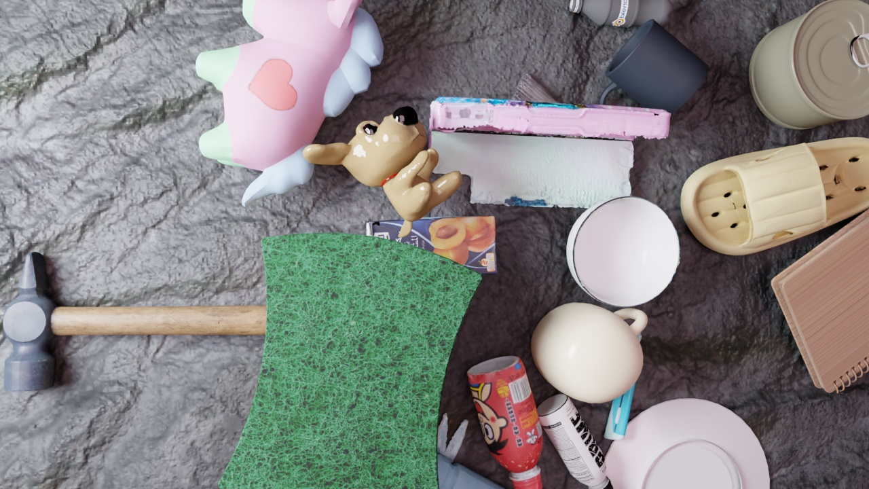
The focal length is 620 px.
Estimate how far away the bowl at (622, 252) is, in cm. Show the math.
Edge pixels: (566, 250), (680, 250)
Physical size ≈ 12.0 cm
Apparent size = 680 - 566 = 114 px
Distance from the camera = focal length · physical size / apparent size = 620 · 12.0 / 114 = 65.3 cm
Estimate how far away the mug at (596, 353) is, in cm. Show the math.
Edge pixels: (531, 352), (643, 353)
Physical size ≈ 11.4 cm
Apparent size = √((643 - 531)² + (353 - 352)²) = 112 px
Distance from the camera = focal length · physical size / apparent size = 620 · 11.4 / 112 = 63.1 cm
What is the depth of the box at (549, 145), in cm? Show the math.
Edge pixels: (428, 122), (667, 136)
Physical size ≈ 24.2 cm
Apparent size = √((667 - 428)² + (136 - 122)²) = 239 px
Distance from the camera = focal length · physical size / apparent size = 620 · 24.2 / 239 = 62.8 cm
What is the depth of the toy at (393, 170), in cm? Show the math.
Edge pixels: (317, 143), (402, 237)
Physical size ≈ 11.8 cm
Apparent size = √((402 - 317)² + (237 - 143)²) = 127 px
Distance from the camera = focal length · physical size / apparent size = 620 · 11.8 / 127 = 57.6 cm
